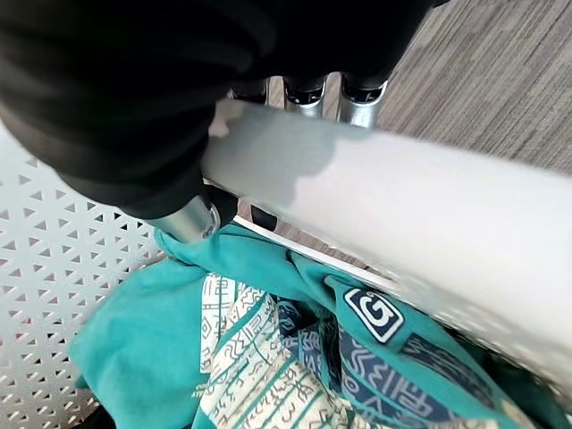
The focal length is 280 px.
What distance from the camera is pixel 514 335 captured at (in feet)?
0.250

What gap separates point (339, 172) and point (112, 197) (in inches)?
2.49

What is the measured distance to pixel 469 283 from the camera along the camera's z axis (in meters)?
0.068

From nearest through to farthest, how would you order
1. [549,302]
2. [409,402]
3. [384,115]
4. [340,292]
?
1. [549,302]
2. [409,402]
3. [340,292]
4. [384,115]

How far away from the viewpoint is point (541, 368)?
106mm

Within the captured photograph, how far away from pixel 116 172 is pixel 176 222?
0.029 metres

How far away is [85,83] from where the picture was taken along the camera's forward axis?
0.048 metres

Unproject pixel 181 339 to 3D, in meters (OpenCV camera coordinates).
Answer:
(-0.066, 0.080, 0.205)

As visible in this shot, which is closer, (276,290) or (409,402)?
(409,402)

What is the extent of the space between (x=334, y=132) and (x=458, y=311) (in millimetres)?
63

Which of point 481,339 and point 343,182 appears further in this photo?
point 481,339

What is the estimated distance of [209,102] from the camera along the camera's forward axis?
6.2cm

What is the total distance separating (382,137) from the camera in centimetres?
8.1

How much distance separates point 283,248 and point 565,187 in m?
0.143

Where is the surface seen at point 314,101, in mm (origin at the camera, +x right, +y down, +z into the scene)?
(15, -47, 104)

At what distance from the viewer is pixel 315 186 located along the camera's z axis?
0.279ft

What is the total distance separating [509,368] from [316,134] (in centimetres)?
15.4

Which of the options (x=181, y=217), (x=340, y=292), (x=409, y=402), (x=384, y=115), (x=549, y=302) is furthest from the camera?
(x=384, y=115)

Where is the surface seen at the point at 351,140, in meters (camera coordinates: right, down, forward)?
(0.023, -0.026, 0.083)

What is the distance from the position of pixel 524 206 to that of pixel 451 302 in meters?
0.029

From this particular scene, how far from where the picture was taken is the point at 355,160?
0.267 ft

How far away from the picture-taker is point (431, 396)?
0.122 m
